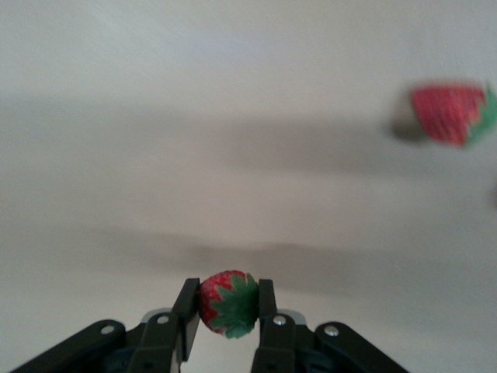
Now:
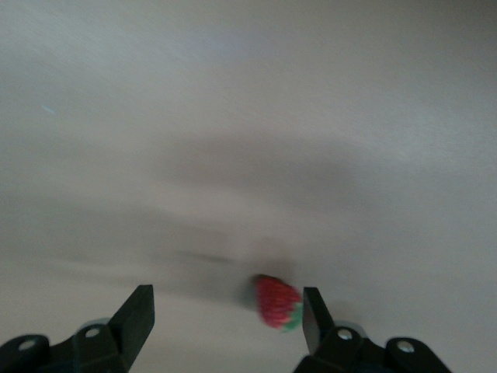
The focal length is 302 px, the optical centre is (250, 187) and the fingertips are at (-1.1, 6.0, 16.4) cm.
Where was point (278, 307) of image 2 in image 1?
[454, 110]
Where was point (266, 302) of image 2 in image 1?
[433, 115]
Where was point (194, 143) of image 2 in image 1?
out of view
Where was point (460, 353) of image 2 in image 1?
out of view
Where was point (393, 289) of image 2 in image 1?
out of view
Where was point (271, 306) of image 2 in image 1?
[442, 116]
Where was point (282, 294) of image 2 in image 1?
[455, 96]
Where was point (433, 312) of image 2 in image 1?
out of view
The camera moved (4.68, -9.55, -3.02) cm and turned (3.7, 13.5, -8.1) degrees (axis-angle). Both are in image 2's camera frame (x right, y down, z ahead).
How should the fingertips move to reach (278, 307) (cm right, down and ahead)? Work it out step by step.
Match in image 1: (454, 110)
Lens distortion: small
With the camera's turn undone = (454, 110) rotated by (-3.7, -13.5, 8.1) degrees = (368, 159)
Disparity in y = 159 − 307 = -148 px
Pixels from centre = 159 − 187 = -28 px
Depth = (focal length × move down − pixels from centre × move ahead) / disparity = (302 × (-9.55) − (-28) × (-3.02)) / (-148) = (-2884.1 − 84.56) / (-148) = -2968.66 / (-148) = 20.1 cm
Right of the camera = (x − centre x) × depth / focal length = (278 − 250) × 20.1 / 302 = 1.9 cm
Down from the camera = (y − centre y) × depth / focal length = (307 − 187) × 20.1 / 302 = 8.0 cm
From the fingertips = (right, down, depth) − fingertips = (1.9, 8.0, 20.1) − (-1.1, 6.0, 16.4) = (3.0, 2.0, 3.7) cm
If I closed now, would that point be between the fingertips? no
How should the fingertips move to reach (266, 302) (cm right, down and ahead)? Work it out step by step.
Match in image 1: (433, 115)
Lens distortion: small
With the camera's turn undone = (433, 115) rotated by (-3.7, -13.5, 8.1) degrees = (351, 160)
Disparity in y = 160 − 302 = -142 px
Pixels from centre = 160 − 187 = -27 px
Depth = (focal length × move down − pixels from centre × move ahead) / disparity = (302 × (-9.55) − (-27) × (-3.02)) / (-142) = (-2884.1 − 81.54) / (-142) = -2965.64 / (-142) = 20.9 cm
Right of the camera = (x − centre x) × depth / focal length = (266 − 250) × 20.9 / 302 = 1.1 cm
Down from the camera = (y − centre y) × depth / focal length = (302 − 187) × 20.9 / 302 = 8.0 cm
From the fingertips = (right, down, depth) − fingertips = (1.1, 8.0, 20.9) − (-1.1, 6.0, 16.4) = (2.2, 2.0, 4.5) cm
If I closed now, would that point be between the fingertips? no
